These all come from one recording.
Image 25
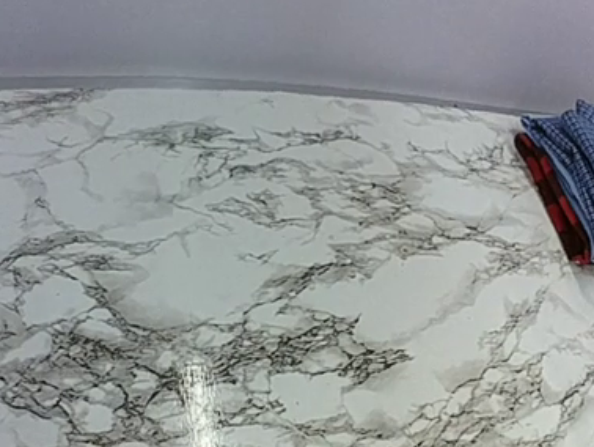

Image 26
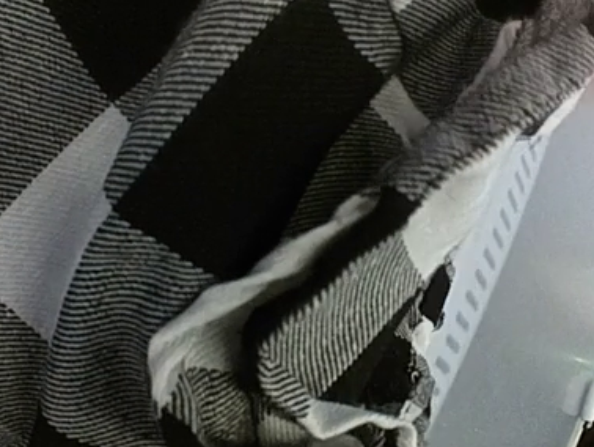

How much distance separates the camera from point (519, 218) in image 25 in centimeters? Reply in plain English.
Relative to the camera, point (519, 218) in image 25 sits at a depth of 57.6 cm.
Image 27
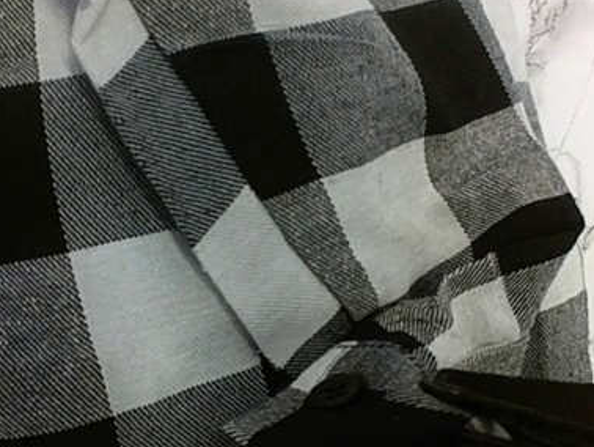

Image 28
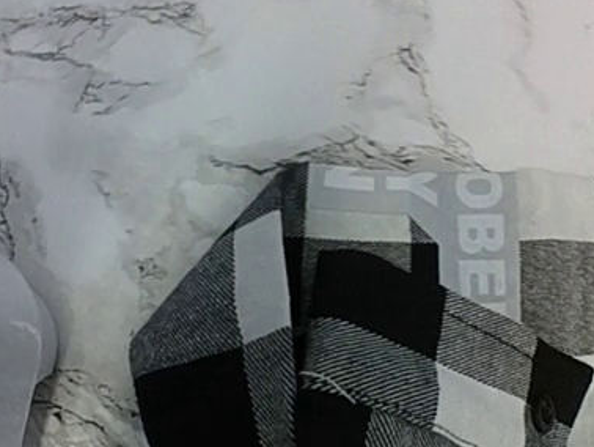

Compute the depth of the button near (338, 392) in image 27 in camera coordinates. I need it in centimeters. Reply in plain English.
From where the picture was taken, the button near (338, 392) in image 27 is about 11.1 cm away.
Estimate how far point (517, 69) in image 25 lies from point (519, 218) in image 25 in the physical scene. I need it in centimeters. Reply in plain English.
From point (519, 218) in image 25 to point (517, 69) in image 25 it is 23.1 cm.
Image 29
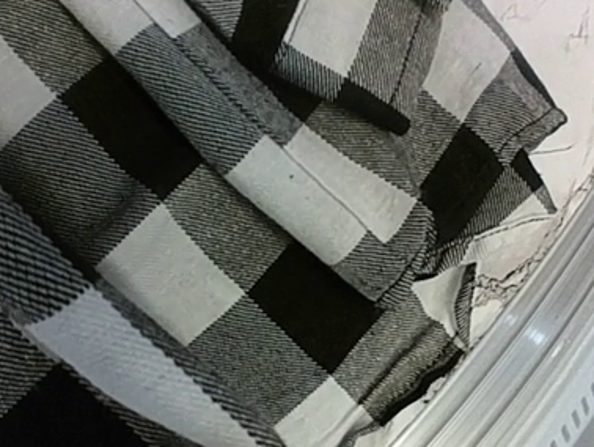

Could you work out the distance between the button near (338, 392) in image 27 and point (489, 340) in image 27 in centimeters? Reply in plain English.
A straight line from the button near (338, 392) in image 27 to point (489, 340) in image 27 would be 4.5 cm long.
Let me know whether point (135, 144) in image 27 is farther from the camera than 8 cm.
yes
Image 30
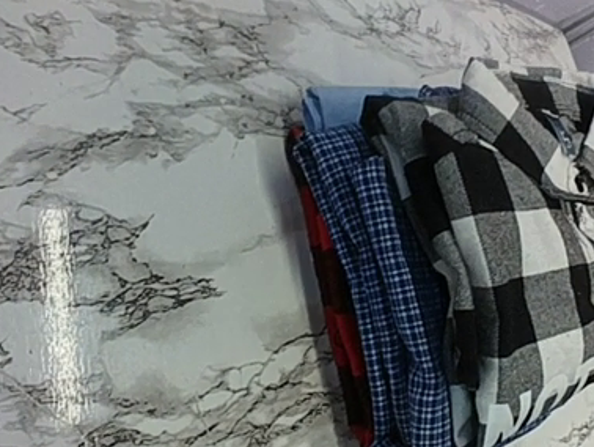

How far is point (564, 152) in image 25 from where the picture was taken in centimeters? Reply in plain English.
The range from the camera to point (564, 152) in image 25 is 56.3 cm.
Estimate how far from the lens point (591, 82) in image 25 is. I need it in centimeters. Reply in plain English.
In camera coordinates, point (591, 82) in image 25 has a depth of 71.9 cm.
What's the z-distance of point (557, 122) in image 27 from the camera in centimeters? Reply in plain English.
The distance between the lens and point (557, 122) in image 27 is 19.6 cm.
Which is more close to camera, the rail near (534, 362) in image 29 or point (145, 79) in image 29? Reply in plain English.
Measured from the camera, the closer of the rail near (534, 362) in image 29 and point (145, 79) in image 29 is point (145, 79) in image 29.
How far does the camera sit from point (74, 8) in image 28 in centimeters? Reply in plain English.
The distance from the camera to point (74, 8) in image 28 comes out to 20.0 cm.
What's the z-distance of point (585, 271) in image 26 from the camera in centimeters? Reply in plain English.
In camera coordinates, point (585, 271) in image 26 has a depth of 37.0 cm.
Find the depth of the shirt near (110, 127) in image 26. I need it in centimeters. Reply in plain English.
By my estimate, the shirt near (110, 127) in image 26 is 9.0 cm from the camera.
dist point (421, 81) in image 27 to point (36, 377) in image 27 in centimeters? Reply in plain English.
A string stretched from point (421, 81) in image 27 to point (36, 377) in image 27 would measure 12.3 cm.
